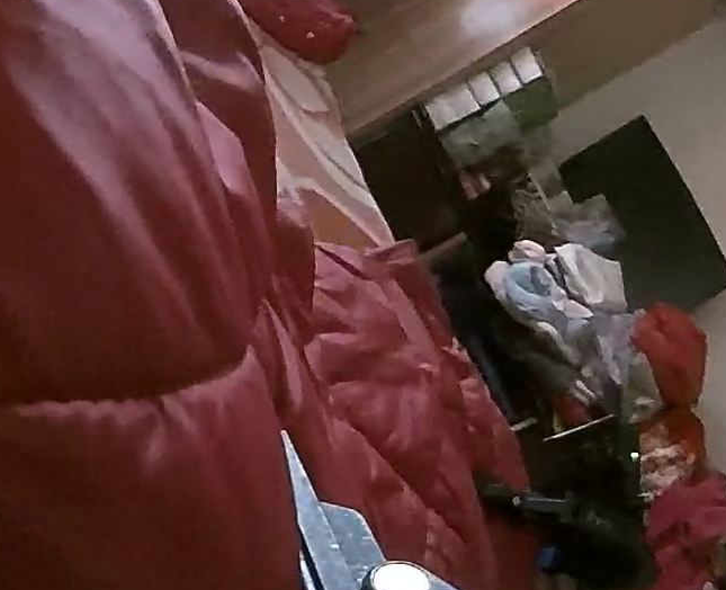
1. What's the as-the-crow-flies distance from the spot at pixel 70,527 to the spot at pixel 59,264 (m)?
0.03 meters or so.
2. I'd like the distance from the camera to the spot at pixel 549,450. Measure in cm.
58 centimeters or so.
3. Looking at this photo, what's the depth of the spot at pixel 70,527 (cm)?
I'd say 6 centimeters.
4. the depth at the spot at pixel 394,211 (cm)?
That's 231 centimeters.
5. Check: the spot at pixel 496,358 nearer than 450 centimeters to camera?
yes
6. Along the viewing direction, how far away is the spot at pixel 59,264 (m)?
I'd say 0.07 meters.
